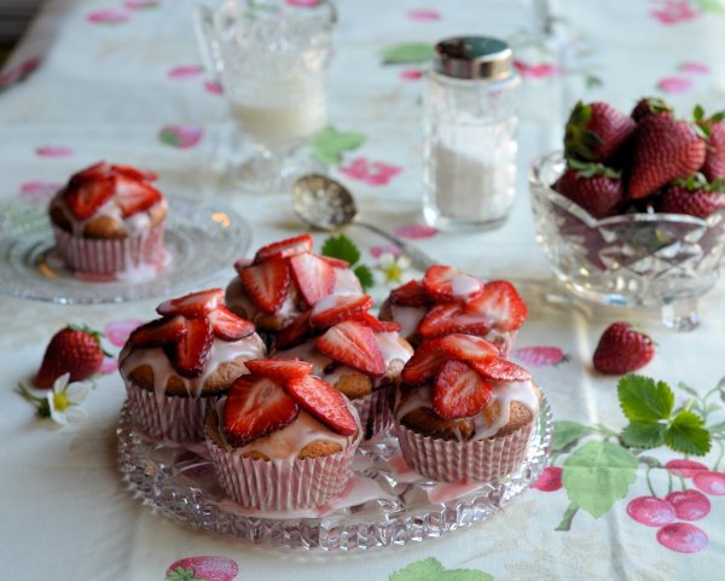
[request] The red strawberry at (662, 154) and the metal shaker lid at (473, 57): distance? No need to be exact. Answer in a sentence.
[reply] The segment joining the red strawberry at (662, 154) and the metal shaker lid at (473, 57) has a length of 16 cm.
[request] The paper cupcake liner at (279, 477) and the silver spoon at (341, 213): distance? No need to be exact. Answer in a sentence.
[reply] The segment joining the paper cupcake liner at (279, 477) and the silver spoon at (341, 213) has a length of 34 cm.
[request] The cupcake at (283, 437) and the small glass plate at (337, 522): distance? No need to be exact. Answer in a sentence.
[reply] The segment joining the cupcake at (283, 437) and the small glass plate at (337, 522) has a length of 4 cm.
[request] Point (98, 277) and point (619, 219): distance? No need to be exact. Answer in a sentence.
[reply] The segment joining point (98, 277) and point (619, 219) has a length of 30 cm.
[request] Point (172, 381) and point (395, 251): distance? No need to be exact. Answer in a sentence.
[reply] The segment joining point (172, 381) and point (395, 251) has a length of 26 cm.
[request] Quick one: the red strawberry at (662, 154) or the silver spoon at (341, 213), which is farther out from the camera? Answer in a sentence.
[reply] For the silver spoon at (341, 213) versus the red strawberry at (662, 154), the deeper object is the silver spoon.
